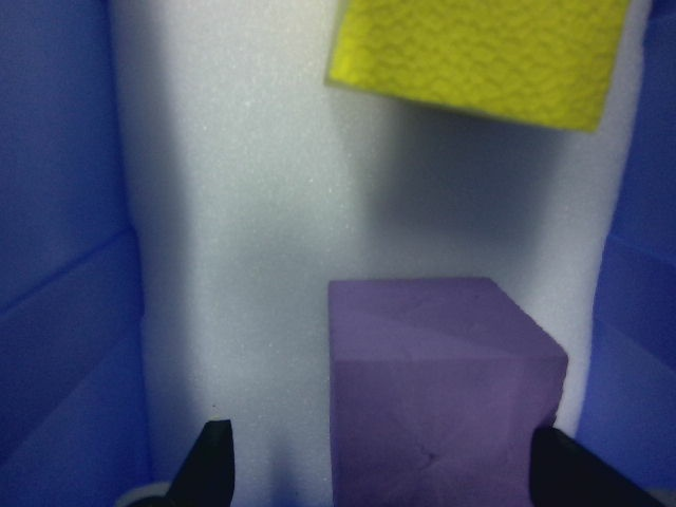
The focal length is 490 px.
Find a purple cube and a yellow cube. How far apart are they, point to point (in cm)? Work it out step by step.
Purple cube: at (439, 391), depth ≈ 12.3 cm
Yellow cube: at (475, 58), depth ≈ 9.9 cm
Offset across the image ≈ 7.4 cm
Depth offset = 12.3 - 9.9 = 2.4 cm
Total distance = √(offset across the image² + depth offset²) = √(7.4² + 2.4²) = 7.8 cm
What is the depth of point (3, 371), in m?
0.107
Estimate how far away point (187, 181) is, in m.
0.165
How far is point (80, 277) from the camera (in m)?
0.137
